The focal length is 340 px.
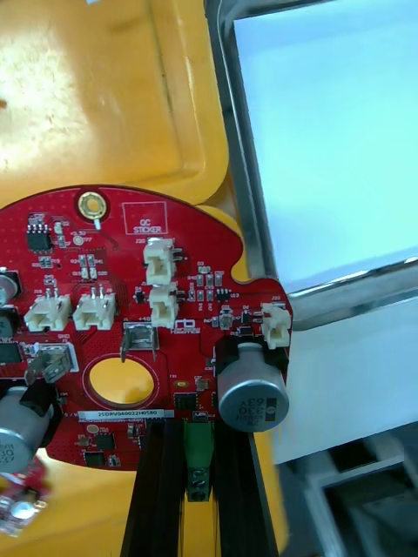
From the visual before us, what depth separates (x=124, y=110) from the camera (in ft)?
0.791

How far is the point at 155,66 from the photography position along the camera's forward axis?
0.237 m

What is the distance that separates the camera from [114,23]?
0.226 metres

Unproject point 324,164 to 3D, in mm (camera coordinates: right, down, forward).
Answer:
(99, -84, 272)

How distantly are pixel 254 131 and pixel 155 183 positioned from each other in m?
0.097

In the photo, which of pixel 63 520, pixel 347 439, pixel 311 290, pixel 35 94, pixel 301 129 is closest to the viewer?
pixel 35 94

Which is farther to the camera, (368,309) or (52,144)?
(368,309)

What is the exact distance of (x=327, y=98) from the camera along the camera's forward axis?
0.260 m

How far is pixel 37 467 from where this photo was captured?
29.9 centimetres

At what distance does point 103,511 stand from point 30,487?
0.241 feet

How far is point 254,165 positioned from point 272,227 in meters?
0.051

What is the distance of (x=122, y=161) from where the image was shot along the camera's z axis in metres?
0.249

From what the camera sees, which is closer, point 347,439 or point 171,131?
point 171,131

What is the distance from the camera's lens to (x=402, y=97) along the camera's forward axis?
10.56 inches

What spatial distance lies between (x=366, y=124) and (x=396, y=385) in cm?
25.9

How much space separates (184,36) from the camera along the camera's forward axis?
0.178 m

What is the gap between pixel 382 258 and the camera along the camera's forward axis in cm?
30.3

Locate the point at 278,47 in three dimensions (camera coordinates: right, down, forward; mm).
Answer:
(56, -161, 245)

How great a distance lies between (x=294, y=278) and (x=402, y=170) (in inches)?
5.00

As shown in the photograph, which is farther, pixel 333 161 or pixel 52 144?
pixel 333 161

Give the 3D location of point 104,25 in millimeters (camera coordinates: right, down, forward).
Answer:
(-64, -163, 226)

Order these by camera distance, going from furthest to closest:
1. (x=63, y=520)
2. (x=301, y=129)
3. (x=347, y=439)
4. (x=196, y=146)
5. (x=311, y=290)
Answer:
(x=347, y=439) > (x=63, y=520) > (x=311, y=290) > (x=301, y=129) > (x=196, y=146)
